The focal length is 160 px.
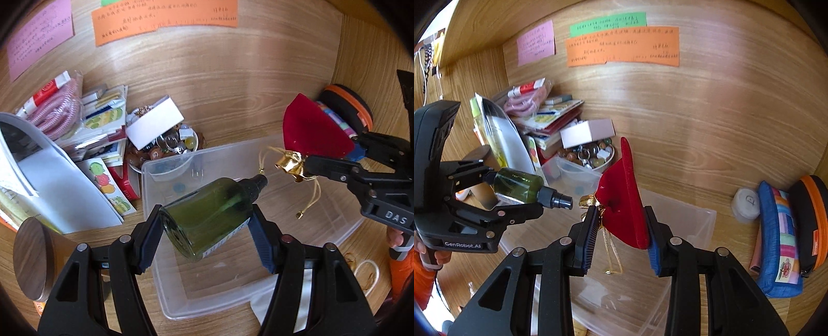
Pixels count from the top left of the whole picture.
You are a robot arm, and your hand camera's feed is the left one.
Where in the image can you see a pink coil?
(65, 116)

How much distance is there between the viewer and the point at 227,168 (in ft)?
0.717

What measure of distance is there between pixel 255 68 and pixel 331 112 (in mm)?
215

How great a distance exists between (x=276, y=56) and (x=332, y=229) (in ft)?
1.044

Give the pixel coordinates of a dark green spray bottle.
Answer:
(207, 212)

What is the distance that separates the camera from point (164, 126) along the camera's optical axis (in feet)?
0.612

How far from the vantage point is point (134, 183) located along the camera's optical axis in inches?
7.97

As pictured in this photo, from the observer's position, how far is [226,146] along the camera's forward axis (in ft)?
0.612

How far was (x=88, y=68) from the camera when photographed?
14.4 centimetres

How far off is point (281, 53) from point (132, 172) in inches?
13.31

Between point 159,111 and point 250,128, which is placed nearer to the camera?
point 159,111

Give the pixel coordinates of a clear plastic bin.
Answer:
(224, 298)

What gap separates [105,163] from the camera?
5.92 inches

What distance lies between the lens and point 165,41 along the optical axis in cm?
16.4

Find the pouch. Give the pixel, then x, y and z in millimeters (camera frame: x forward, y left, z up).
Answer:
[311,126], at (117, -93, 36)

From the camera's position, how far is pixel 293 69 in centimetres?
25.5

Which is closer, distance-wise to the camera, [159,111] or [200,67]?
[159,111]

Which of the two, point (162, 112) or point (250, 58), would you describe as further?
point (250, 58)

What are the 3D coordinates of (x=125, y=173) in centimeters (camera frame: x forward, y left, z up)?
(18.7, 10.5, -0.9)

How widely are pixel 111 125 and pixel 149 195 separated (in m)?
0.081

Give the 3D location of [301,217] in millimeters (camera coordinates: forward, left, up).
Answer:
(196, -140, -74)
